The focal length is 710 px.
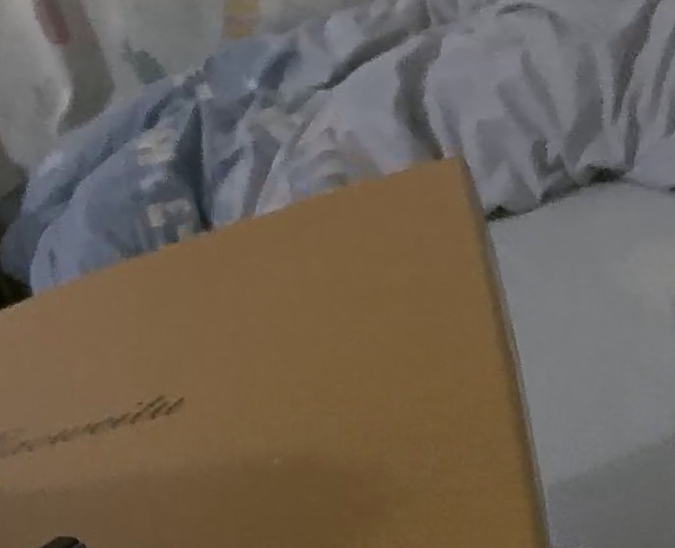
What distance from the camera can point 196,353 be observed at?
193 mm

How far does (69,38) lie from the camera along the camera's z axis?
1.410 m

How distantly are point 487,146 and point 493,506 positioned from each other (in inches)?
31.08

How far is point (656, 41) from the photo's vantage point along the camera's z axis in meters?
0.787

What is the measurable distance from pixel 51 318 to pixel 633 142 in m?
0.737

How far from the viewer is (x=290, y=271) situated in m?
0.212

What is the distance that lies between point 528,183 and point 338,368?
0.735 metres

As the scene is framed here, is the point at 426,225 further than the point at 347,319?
Yes

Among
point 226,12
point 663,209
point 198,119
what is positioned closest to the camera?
point 663,209

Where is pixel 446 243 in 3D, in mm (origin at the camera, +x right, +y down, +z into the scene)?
(29, -8, 194)

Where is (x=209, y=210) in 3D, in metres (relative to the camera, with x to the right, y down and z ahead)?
(-0.180, -0.092, 1.018)

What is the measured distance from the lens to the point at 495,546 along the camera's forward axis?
0.360 feet

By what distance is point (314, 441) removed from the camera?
14.6 centimetres

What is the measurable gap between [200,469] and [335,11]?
4.104 feet

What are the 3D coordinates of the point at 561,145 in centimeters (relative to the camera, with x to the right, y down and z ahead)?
(26.5, -15.8, 83.1)

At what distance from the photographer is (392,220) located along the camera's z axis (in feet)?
0.706

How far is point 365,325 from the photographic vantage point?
6.86 inches

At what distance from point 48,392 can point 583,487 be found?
0.363 metres

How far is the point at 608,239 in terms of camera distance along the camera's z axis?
0.723 m

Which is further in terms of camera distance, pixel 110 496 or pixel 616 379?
pixel 616 379

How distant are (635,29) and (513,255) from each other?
0.340 m

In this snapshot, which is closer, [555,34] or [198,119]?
[555,34]

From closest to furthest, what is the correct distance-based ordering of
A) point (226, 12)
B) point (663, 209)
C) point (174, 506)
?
point (174, 506) < point (663, 209) < point (226, 12)
